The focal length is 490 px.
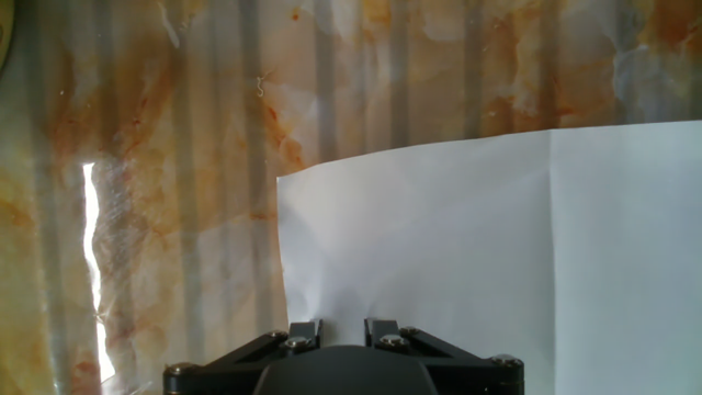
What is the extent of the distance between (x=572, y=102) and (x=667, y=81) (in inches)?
2.00

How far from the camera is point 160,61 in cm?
26.8

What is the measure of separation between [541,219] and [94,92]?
0.828 feet

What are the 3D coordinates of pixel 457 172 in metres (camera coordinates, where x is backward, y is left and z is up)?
(-0.270, -0.056, 0.011)

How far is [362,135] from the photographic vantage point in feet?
0.885

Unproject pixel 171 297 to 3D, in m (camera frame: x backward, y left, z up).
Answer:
(-0.281, 0.103, -0.059)

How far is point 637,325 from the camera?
0.903ft

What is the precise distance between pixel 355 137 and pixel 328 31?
0.058 meters

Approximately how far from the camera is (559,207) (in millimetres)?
270

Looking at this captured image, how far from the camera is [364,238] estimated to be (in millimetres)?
259

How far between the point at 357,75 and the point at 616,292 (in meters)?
0.185

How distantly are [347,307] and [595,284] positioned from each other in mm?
137

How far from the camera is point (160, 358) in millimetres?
285

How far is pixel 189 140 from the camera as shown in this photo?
10.71 inches

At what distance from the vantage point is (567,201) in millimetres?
269

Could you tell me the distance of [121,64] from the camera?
0.881 feet

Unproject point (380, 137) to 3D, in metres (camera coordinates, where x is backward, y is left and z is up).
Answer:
(-0.270, -0.014, 0.030)

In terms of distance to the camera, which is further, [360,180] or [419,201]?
[419,201]

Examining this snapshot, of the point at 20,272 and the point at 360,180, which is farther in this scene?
the point at 20,272

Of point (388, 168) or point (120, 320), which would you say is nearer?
point (388, 168)

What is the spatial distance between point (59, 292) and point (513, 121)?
0.270 meters
